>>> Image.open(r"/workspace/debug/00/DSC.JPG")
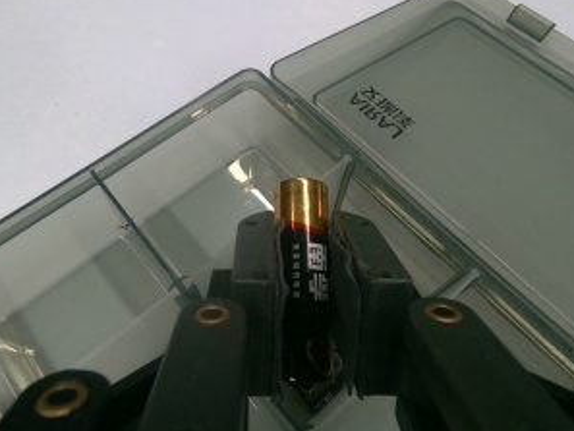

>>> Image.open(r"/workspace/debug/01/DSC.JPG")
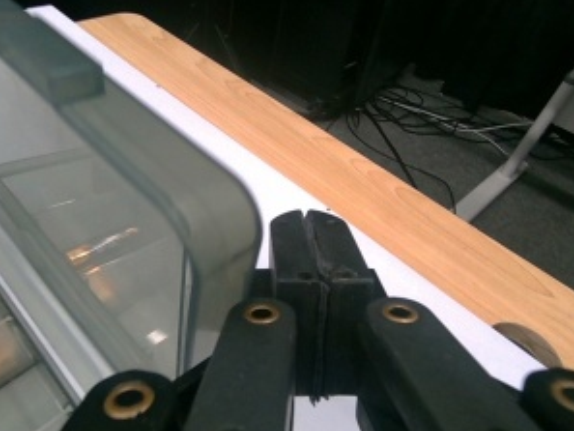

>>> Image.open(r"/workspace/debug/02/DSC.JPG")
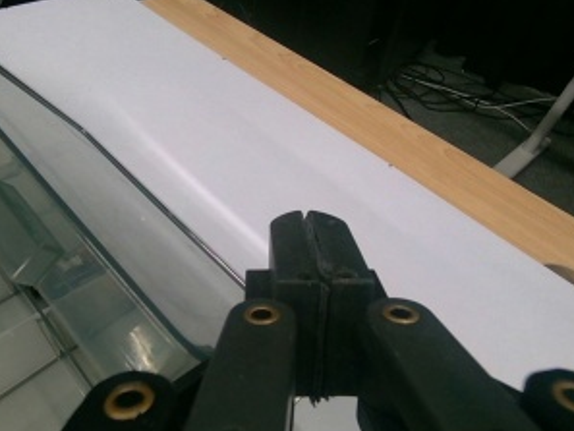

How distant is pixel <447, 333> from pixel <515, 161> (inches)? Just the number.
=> 63.6
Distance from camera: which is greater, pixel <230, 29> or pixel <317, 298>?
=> pixel <230, 29>
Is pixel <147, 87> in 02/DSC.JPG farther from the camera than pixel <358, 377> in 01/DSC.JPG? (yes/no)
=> Yes
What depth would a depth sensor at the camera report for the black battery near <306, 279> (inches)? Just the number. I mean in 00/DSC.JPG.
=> 3.6
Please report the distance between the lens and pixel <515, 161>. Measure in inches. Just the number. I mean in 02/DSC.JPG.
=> 58.2
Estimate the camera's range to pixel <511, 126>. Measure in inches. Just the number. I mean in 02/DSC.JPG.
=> 65.8
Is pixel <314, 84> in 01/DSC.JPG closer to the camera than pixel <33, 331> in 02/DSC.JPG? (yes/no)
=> No
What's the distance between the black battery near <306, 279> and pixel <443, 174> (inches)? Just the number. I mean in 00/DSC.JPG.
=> 4.4
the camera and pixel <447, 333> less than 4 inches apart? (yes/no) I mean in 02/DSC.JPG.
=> Yes
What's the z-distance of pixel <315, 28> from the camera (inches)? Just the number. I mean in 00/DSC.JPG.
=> 8.5
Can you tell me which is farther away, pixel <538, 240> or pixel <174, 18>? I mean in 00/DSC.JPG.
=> pixel <174, 18>
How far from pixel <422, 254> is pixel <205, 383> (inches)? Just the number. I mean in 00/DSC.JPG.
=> 3.7
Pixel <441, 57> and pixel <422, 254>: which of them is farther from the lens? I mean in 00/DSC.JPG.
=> pixel <441, 57>
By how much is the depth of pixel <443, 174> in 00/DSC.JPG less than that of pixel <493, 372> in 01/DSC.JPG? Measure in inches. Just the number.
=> 2.2
